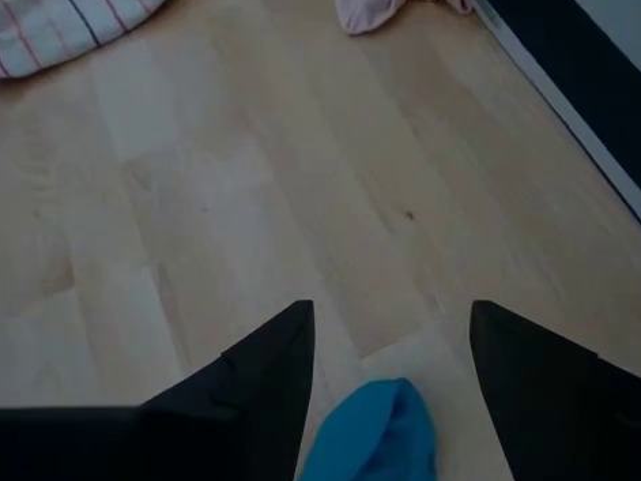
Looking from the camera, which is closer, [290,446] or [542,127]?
[290,446]

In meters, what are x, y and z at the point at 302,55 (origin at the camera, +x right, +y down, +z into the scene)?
(-0.012, -0.127, 0.304)

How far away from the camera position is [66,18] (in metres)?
0.334

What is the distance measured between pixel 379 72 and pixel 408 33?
0.039 meters

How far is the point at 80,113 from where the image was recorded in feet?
1.023

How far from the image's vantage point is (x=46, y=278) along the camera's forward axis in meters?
0.266

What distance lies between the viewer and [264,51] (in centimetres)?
31.1

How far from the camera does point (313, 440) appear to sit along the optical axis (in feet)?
0.687

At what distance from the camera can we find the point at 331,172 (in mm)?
266

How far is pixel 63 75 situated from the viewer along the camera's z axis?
1.078 feet

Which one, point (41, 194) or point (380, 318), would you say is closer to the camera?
point (380, 318)

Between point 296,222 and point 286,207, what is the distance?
1.1cm

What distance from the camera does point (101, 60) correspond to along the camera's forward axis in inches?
12.97

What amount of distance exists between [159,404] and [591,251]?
0.234m

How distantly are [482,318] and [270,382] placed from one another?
51mm

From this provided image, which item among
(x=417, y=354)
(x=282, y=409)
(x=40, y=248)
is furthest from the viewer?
(x=40, y=248)

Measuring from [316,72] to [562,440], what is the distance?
0.275 m

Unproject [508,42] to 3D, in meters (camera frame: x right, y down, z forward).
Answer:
(0.122, -0.129, 0.280)

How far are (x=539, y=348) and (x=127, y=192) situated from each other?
26.4cm

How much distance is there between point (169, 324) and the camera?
24.4 centimetres

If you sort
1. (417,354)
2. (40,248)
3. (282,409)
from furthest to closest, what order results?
(40,248) → (417,354) → (282,409)

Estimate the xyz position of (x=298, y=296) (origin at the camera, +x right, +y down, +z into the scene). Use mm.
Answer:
(-11, 30, 239)
